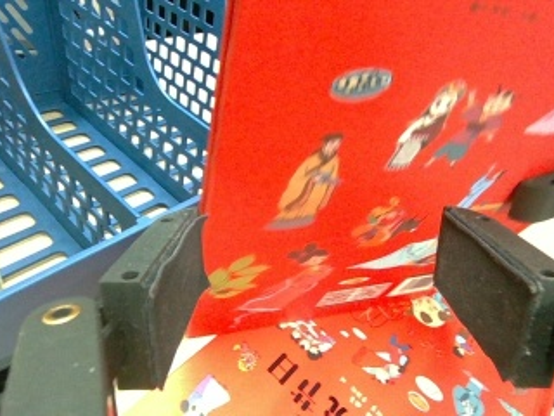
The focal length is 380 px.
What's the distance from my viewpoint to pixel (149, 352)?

Approx. 2.8 in

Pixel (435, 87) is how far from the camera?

Approx. 3.8 in

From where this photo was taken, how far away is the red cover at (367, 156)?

Approx. 4.4 in

